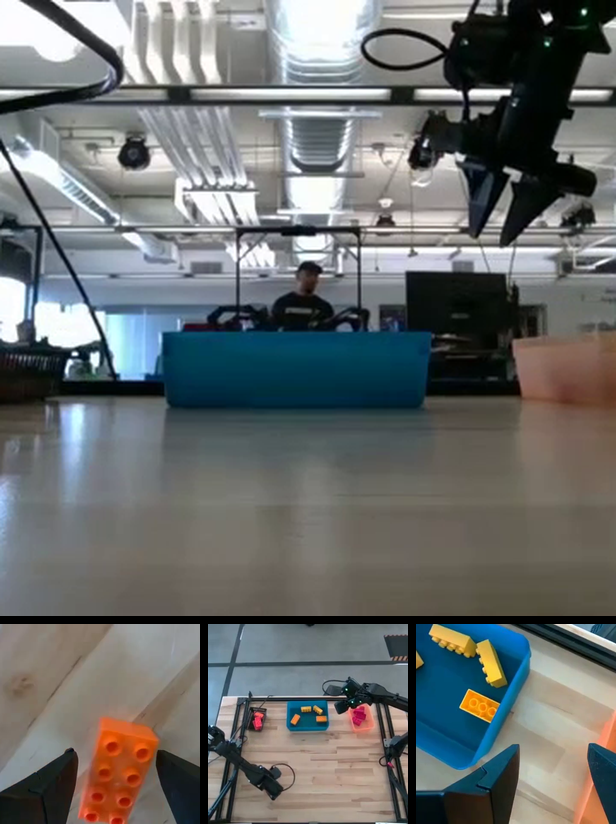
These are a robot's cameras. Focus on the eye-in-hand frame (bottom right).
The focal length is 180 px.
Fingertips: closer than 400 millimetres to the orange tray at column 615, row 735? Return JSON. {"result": true}
